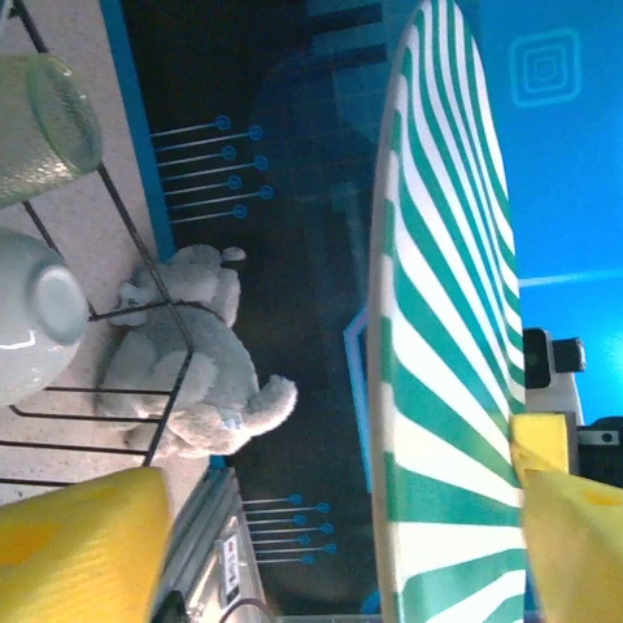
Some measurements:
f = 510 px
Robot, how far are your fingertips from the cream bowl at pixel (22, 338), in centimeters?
It measures 25.1 centimeters.
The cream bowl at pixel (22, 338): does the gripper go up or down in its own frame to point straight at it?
It's down.
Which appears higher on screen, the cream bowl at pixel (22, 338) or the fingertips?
The cream bowl at pixel (22, 338) is higher in the photo.
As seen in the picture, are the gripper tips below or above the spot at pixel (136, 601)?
The gripper tips appear above the spot at pixel (136, 601) in the picture.
